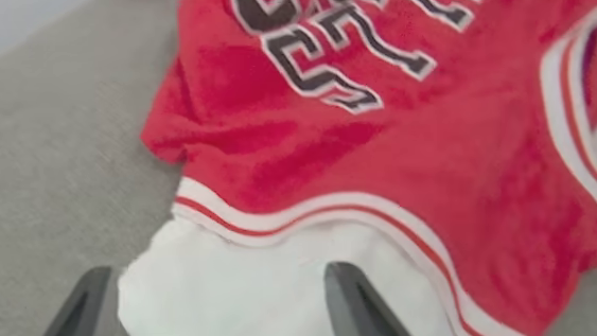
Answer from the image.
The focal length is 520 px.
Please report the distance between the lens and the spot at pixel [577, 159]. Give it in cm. About 25.2 centimeters
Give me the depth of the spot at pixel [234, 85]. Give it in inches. About 10.9 inches
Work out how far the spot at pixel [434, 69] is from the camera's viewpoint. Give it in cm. About 28.7 centimeters
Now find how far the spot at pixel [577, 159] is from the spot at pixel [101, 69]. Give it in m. About 0.271 meters
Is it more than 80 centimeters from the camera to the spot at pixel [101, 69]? No
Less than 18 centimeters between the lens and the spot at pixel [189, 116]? No
